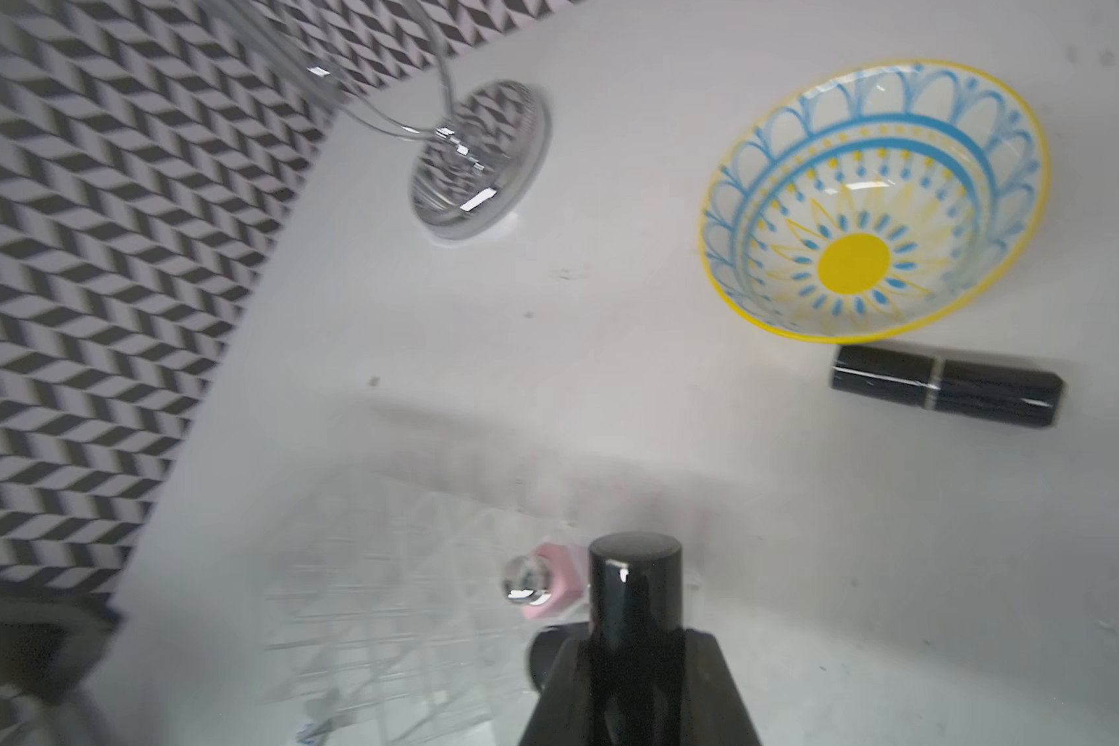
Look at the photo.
Question: What gripper opening do I need for the silver-banded tube, in millimetres? Roughly is fine. Say it as you would aloud.
Answer: nineteen millimetres

Question: Checking: how far is the patterned bowl from my camera right now, in millimetres? Roughly is fine. Say it as you would aloud.
Answer: one hundred seventy millimetres

Question: Estimate how far the silver-banded tube located at (944, 388) lies from the patterned bowl located at (973, 159) in the physical scene. Measure in millimetres. Roughly is fine. Say it as you would aloud.
Answer: eighty-five millimetres

